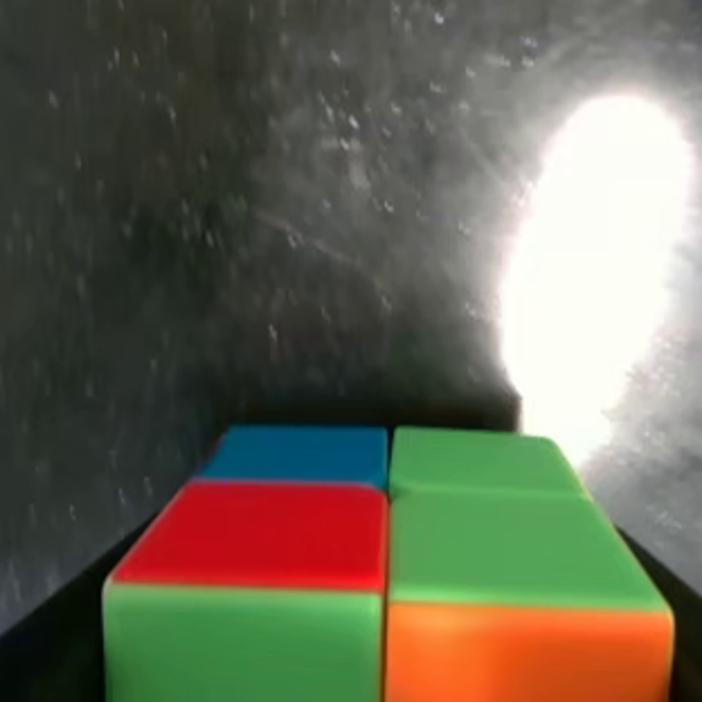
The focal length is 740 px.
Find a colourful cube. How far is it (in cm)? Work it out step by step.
Position in the image: (446, 462)
Edges: (392, 462), (565, 462)
Size in pixels = 565 − 392 = 173 px
Real size ≈ 2.4 cm
Depth = focal length × real size / size in pixels = 740 × 2.4 / 173 = 10.3 cm
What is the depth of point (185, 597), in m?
0.065
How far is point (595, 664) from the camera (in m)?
0.065
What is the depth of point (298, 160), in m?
0.113
